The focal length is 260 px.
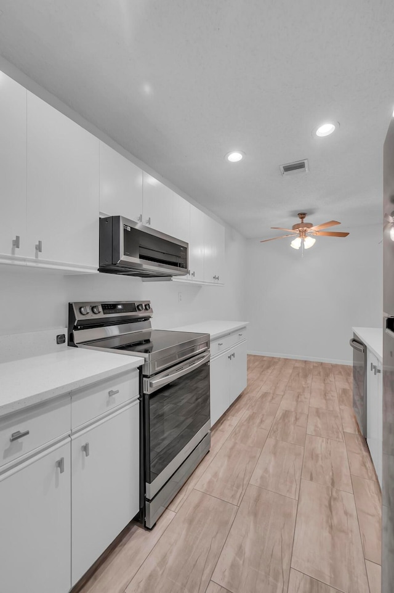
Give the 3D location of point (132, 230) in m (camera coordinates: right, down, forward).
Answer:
(-0.43, -0.43, 1.73)

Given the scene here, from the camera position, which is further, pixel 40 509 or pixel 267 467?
pixel 267 467

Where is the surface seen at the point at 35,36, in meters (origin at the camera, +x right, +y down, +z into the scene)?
(-0.82, -1.31, 1.33)

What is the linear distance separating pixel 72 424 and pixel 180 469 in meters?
0.98

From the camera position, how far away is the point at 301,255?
4973mm

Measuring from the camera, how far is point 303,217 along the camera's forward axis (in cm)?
400

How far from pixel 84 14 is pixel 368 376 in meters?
2.86

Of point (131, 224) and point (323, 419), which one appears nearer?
point (131, 224)

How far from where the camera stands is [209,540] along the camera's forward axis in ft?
4.53

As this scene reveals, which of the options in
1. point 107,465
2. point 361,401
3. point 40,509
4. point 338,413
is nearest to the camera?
point 40,509

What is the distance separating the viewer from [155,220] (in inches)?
85.7

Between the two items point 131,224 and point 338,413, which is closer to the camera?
point 131,224

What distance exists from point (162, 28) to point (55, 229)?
112 cm

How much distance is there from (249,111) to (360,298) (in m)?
4.04

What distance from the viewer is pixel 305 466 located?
199 cm

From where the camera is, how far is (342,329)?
4.83 m

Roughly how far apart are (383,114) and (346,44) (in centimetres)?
74

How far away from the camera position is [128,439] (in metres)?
1.37

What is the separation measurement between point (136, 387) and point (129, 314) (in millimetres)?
923

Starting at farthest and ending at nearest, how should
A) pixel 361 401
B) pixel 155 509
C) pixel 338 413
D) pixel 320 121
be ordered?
pixel 338 413 → pixel 361 401 → pixel 320 121 → pixel 155 509

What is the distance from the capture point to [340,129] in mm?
2023

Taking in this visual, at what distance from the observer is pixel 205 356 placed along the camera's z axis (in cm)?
209

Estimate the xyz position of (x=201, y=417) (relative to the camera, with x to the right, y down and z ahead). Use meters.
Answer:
(0.03, 0.94, 2.04)
